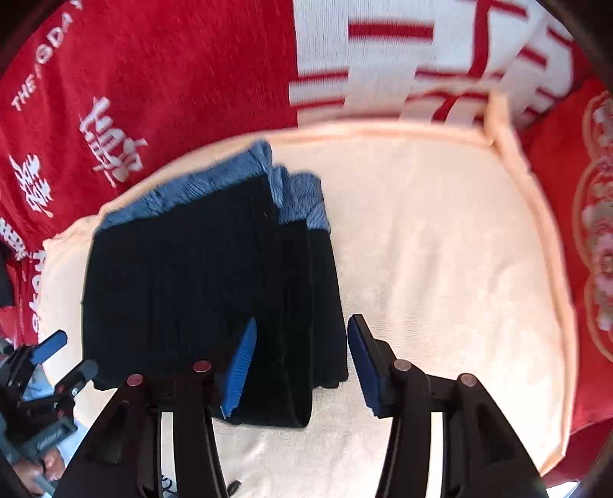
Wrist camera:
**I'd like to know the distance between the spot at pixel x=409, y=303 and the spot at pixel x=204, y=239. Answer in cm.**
16.1 cm.

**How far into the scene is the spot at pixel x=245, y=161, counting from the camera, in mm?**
152 mm.

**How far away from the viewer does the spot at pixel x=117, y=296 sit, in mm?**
164 mm.

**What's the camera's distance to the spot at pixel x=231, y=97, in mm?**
181 mm.

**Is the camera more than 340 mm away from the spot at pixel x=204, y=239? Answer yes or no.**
No.

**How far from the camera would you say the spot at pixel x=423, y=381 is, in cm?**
6.3 cm.

